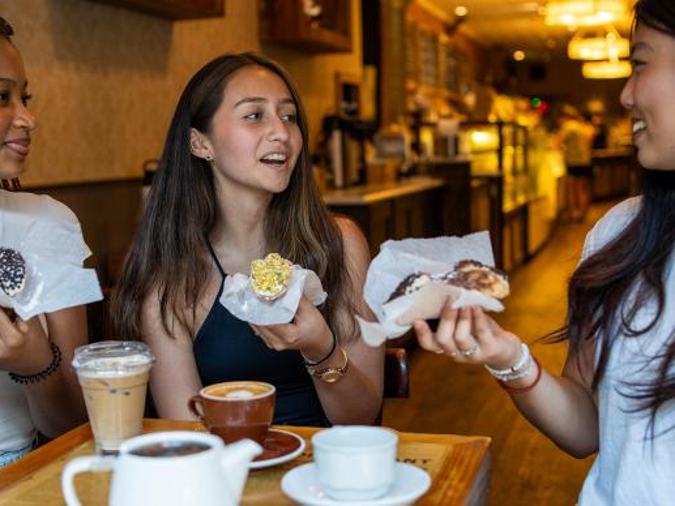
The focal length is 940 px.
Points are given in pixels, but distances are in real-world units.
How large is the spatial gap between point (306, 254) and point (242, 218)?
18cm

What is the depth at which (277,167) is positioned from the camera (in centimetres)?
202

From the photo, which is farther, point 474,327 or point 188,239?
point 188,239

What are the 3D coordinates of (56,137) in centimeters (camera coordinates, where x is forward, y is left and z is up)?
(378, 114, 47)

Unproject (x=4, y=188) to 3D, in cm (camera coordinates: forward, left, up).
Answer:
(206, 74, 14)

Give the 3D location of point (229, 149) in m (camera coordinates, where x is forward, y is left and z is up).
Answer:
(2.04, 0.24, 0.23)

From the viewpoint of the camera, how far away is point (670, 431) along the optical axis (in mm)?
1399

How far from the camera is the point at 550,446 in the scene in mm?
3934

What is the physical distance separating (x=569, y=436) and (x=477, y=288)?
47 cm

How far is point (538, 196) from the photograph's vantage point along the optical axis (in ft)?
34.6

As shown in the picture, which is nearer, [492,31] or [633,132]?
[633,132]

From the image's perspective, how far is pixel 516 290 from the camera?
7.91 metres

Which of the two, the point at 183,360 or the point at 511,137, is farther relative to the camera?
the point at 511,137

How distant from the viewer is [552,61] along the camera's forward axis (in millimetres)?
21461

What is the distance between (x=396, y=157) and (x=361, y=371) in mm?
5741

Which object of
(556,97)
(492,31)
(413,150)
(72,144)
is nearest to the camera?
(72,144)

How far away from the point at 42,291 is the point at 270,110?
2.88 feet

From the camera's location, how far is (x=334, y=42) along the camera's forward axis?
252 inches

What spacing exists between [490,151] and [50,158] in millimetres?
5812

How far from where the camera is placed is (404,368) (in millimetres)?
2006

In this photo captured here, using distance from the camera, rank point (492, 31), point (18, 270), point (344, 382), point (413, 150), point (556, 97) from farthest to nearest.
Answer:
point (556, 97) → point (492, 31) → point (413, 150) → point (344, 382) → point (18, 270)

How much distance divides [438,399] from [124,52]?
227cm

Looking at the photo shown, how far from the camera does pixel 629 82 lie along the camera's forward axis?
1449 millimetres
